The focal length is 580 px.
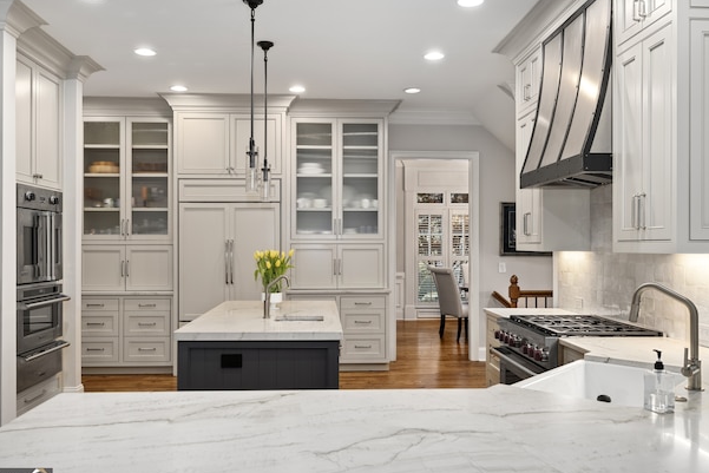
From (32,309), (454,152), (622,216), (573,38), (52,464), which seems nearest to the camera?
(52,464)

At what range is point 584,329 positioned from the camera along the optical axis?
10.2ft

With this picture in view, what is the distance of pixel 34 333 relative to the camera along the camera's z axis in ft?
13.1

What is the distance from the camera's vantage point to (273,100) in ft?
19.2

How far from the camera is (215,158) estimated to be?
5840 mm

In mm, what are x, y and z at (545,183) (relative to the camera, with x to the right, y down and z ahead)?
(1057, -293, 3236)

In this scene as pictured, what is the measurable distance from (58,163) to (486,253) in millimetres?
4290

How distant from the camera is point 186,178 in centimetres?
582

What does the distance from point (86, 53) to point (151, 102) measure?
4.83 feet

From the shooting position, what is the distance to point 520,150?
404 centimetres

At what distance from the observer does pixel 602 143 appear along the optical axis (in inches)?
110

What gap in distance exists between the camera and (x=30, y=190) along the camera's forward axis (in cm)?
395

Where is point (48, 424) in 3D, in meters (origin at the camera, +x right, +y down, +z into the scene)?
(-0.74, 0.45, 1.41)

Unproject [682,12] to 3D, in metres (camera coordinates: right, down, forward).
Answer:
(1.28, -0.87, 2.29)

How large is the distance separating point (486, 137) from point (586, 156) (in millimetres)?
3815

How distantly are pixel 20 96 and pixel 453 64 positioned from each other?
318cm

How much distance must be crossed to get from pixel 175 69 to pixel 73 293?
2.01 meters

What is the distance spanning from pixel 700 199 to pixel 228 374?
2363 millimetres

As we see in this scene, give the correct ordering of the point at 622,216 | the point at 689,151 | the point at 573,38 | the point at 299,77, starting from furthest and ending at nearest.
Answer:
the point at 299,77
the point at 573,38
the point at 622,216
the point at 689,151

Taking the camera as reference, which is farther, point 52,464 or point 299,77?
point 299,77

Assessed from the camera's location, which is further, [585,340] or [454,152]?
[454,152]

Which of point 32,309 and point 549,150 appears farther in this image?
point 32,309

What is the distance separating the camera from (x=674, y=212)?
7.51ft
